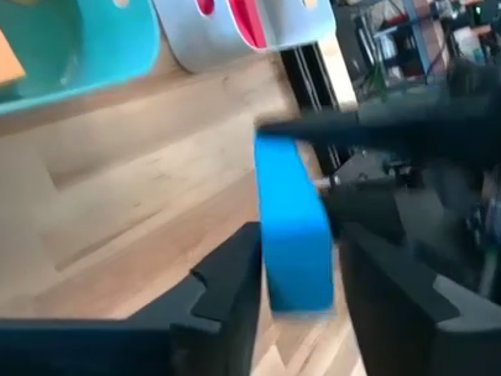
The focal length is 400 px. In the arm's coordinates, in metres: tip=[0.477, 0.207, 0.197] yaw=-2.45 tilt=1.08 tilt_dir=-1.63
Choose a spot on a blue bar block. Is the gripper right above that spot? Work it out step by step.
Blue bar block: pixel (287, 219)
Where the gripper would land: (10, 284)
Offset right in the image ≈ -0.019 m, after correcting for the viewing angle (in raw pixels, the point is right of the landing spot)
Offset up in the image ≈ 0.002 m
Image right, in the arm's axes = (cos(yaw), sin(yaw)) = (cos(-2.45), sin(-2.45)) = (-0.770, -0.638)
Image up, in the arm's axes = (-sin(yaw), cos(yaw)) = (0.638, -0.770)
Move = offset right * image right + offset up * image up = -0.019 * (-0.770, -0.638) + 0.002 * (0.638, -0.770) = (0.016, 0.011) m
Goal = tip + move = (0.477, 0.207) + (0.016, 0.011) = (0.493, 0.218) m
Length of the move = sqrt(0.016^2 + 0.011^2) = 0.019 m
Lined up (within 0.02 m)? 0.019 < 0.02, so yes
